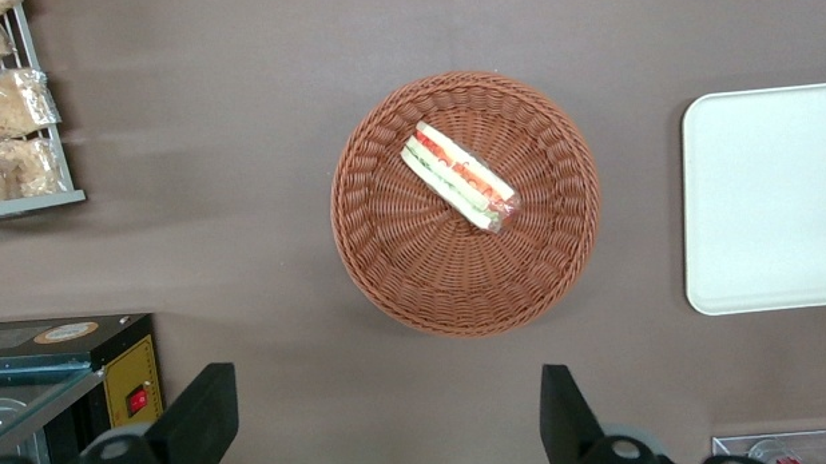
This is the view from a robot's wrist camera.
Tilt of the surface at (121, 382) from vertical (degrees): 1
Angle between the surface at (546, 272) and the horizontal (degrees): 50
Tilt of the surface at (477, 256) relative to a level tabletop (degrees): 3
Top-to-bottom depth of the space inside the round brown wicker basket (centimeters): 5.0
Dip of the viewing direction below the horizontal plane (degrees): 79
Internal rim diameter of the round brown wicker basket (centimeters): 27.4
